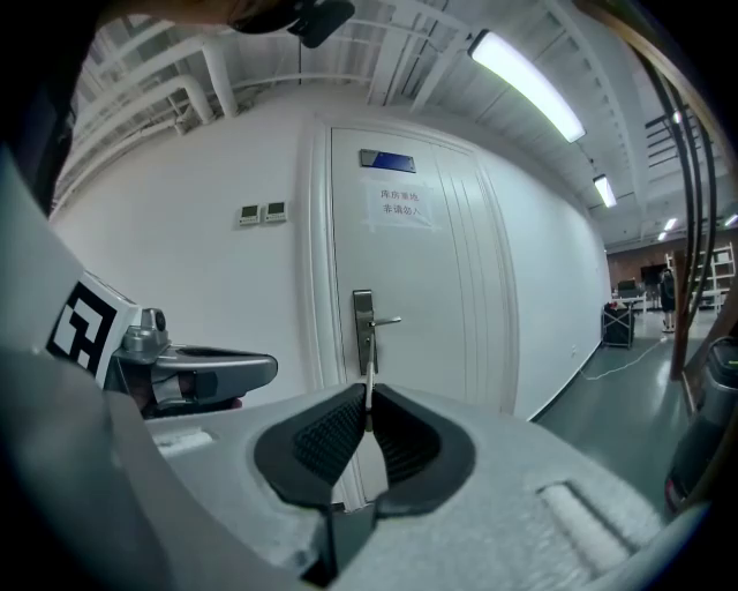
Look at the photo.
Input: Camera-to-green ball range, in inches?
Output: no green ball in view
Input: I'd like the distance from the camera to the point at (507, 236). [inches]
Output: about 33.7 in
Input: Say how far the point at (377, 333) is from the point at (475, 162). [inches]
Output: about 47.6 in
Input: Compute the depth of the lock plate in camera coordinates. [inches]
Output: about 25.3 in
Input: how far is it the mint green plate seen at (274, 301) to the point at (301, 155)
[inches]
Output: not in this picture
